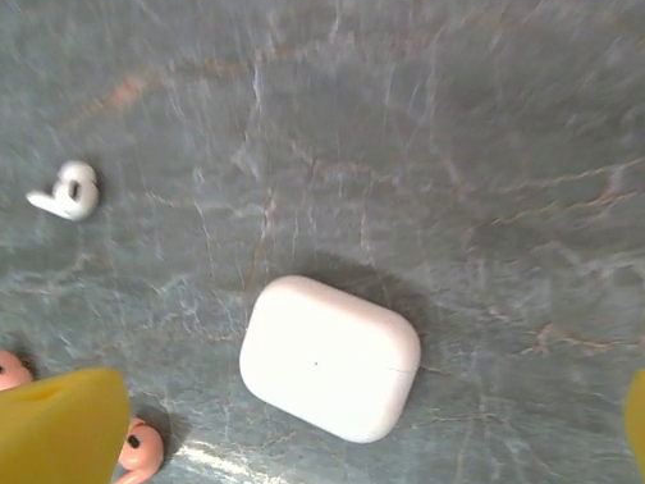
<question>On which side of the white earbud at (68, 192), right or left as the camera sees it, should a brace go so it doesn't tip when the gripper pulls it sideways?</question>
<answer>Right</answer>
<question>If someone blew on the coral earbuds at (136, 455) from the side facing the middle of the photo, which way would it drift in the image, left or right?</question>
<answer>Left</answer>
